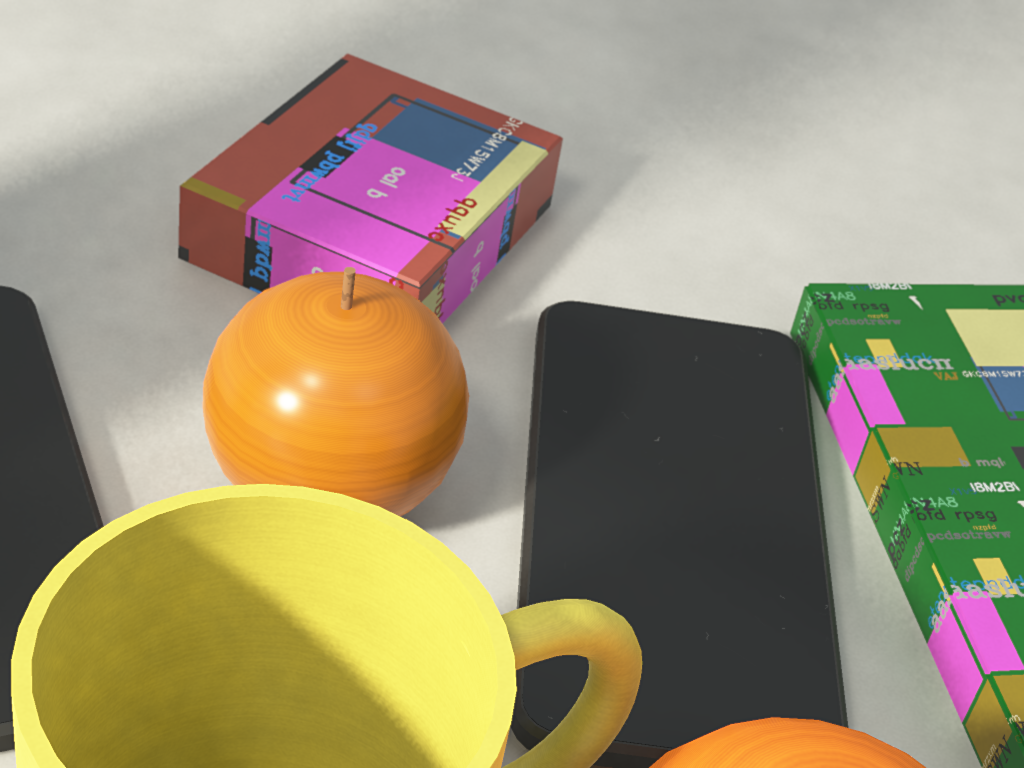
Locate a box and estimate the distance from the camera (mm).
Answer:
(370, 188), 481 mm

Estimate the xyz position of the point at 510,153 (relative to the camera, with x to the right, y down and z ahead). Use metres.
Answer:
(0.000, -0.066, 0.504)

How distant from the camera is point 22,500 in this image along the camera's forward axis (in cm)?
40.0

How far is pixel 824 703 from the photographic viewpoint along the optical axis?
15.27 inches

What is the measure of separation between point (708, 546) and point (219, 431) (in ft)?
0.388

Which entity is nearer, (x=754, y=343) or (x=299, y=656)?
(x=299, y=656)

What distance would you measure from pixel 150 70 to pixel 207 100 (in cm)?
2.4

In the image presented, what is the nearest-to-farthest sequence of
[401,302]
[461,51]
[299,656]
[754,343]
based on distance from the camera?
[299,656], [401,302], [754,343], [461,51]

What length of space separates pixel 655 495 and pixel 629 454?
0.049 ft

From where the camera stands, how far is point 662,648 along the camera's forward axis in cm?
39.4

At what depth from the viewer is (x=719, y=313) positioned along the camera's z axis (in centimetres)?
50.4

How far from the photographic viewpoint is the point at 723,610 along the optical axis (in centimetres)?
40.5

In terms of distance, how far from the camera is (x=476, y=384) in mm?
466

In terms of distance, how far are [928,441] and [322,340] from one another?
6.30 inches

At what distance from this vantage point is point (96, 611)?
0.302 metres

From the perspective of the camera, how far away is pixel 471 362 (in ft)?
1.549

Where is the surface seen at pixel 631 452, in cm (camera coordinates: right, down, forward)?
(3.0, 1.7, 44.1)

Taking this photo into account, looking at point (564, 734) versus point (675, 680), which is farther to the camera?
point (675, 680)
